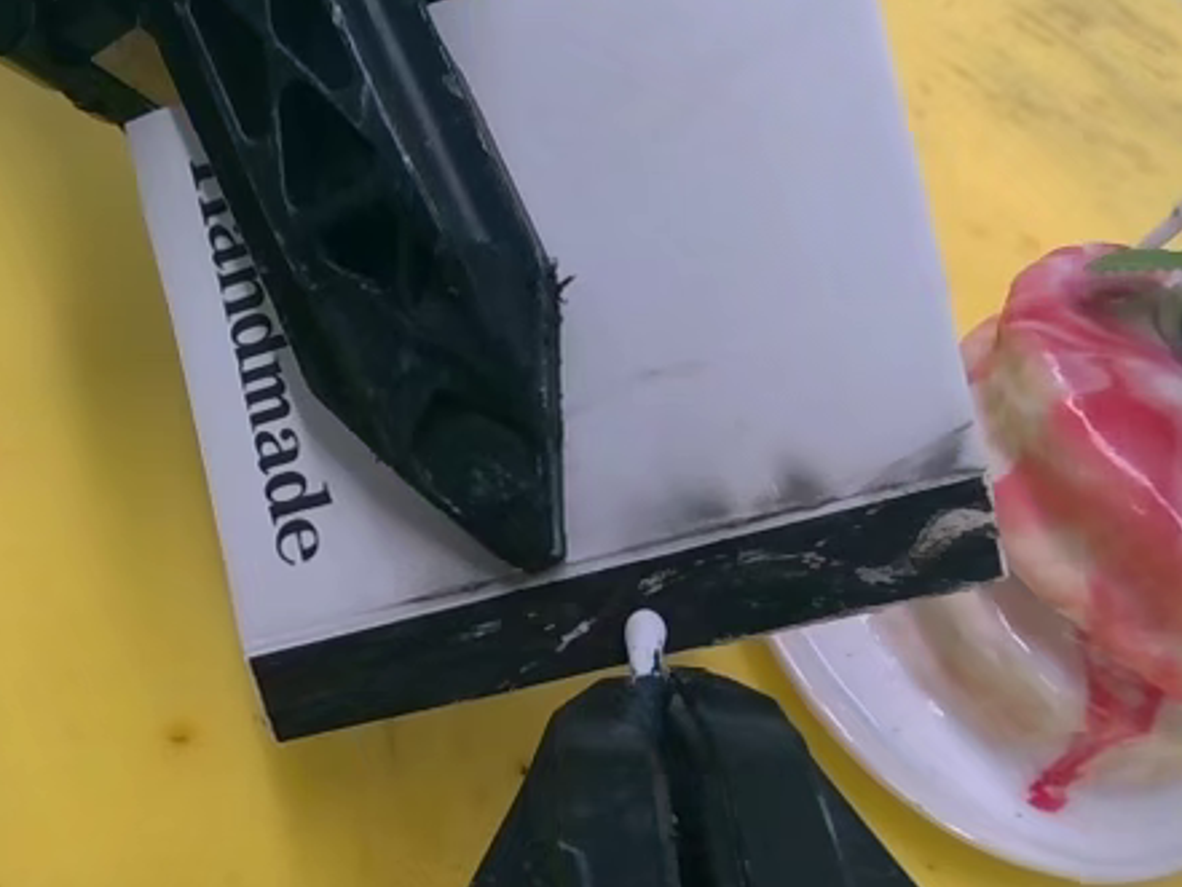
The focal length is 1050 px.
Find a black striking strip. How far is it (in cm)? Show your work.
Position in the image: (926, 542)
Edges: (264, 704), (993, 526)
Apparent size = sqrt((993 - 264)**2 + (704 - 526)**2) = 750 px
Real size ~ 8.1 cm
Distance from the camera = focal length * real size / apparent size = 1050 * 8.1 / 750 = 11.3 cm
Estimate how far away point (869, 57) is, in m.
0.102
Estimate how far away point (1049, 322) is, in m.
0.162
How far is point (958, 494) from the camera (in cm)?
10.3
